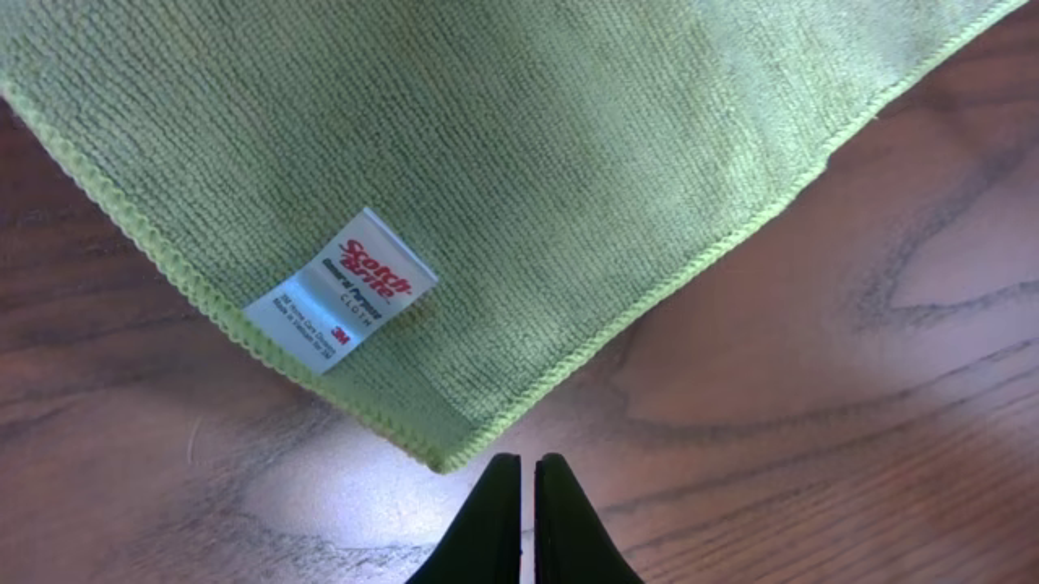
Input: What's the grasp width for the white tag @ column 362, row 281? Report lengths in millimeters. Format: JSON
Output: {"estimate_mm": 19}
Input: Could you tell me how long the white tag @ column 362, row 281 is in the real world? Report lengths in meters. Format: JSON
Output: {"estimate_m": 0.03}
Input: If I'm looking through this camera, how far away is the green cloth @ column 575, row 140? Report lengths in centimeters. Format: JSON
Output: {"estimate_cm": 12}
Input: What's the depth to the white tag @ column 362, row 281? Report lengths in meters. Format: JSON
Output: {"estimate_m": 0.11}
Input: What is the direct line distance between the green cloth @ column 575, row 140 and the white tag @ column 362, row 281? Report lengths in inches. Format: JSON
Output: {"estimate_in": 2}
